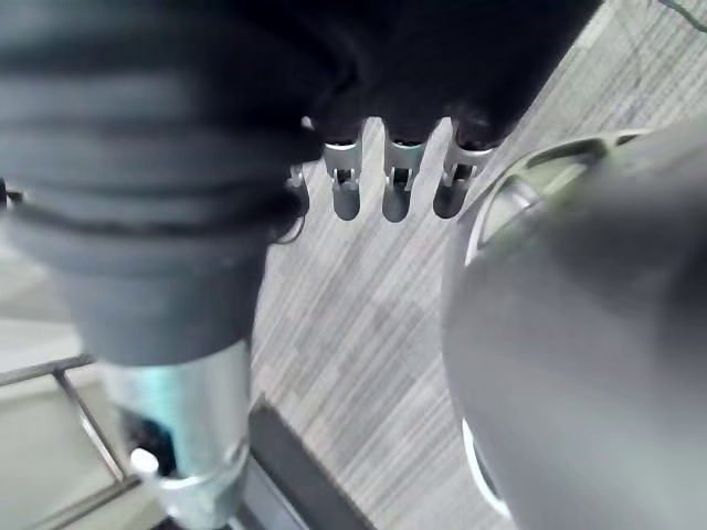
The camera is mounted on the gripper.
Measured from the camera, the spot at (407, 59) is 0.059 metres away.
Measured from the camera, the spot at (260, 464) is 0.661 metres away.
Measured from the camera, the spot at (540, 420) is 0.097 metres away.
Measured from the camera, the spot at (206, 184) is 0.047 metres away.
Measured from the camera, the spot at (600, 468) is 0.084 metres away.
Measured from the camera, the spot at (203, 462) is 0.066 metres away.
